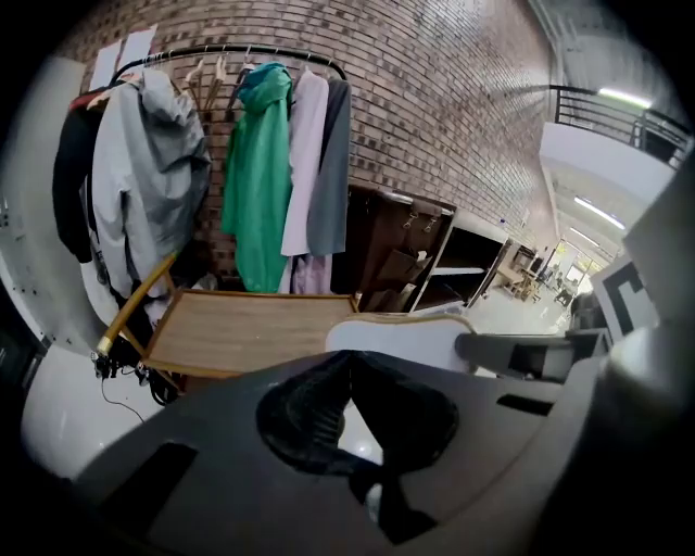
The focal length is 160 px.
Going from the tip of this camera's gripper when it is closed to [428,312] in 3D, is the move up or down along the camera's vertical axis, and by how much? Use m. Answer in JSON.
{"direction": "down", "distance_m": 0.195}

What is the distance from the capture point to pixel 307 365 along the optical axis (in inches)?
3.03

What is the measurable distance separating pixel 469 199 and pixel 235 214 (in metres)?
1.80

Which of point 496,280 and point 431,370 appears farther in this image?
point 496,280

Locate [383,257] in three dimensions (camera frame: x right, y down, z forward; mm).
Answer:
(132, -64, 601)

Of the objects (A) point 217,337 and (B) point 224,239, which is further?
(B) point 224,239

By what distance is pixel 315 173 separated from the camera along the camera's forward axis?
0.40 m

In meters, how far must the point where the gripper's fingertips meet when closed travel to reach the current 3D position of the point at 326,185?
0.43

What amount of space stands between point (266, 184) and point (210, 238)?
2.065ft

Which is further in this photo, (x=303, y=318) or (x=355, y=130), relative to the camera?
(x=355, y=130)

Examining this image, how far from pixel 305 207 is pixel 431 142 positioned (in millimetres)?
1049

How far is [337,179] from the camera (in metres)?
0.41

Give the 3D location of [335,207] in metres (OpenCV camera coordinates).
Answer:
(-0.038, -0.192, 0.448)

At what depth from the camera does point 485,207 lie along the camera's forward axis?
139.5 centimetres

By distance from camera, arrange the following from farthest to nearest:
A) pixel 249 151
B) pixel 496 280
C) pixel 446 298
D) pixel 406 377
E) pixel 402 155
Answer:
1. pixel 496 280
2. pixel 446 298
3. pixel 402 155
4. pixel 249 151
5. pixel 406 377

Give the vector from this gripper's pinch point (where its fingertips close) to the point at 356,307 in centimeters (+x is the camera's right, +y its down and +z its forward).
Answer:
(2.2, 6.7, 48.0)

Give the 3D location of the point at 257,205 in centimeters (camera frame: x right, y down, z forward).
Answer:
(-24.8, -19.0, 39.7)

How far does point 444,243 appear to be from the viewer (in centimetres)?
63.4

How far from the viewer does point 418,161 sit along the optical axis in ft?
2.96

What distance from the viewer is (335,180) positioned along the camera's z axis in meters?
0.41

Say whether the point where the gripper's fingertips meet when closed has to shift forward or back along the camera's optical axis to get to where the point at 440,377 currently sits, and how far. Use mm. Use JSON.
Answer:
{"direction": "back", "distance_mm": 52}

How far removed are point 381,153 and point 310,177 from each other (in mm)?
668

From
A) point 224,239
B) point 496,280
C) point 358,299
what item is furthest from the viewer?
point 496,280

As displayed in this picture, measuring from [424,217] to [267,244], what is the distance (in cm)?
53.2

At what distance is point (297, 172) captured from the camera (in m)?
0.39

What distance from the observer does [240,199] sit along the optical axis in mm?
426

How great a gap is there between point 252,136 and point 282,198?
209mm
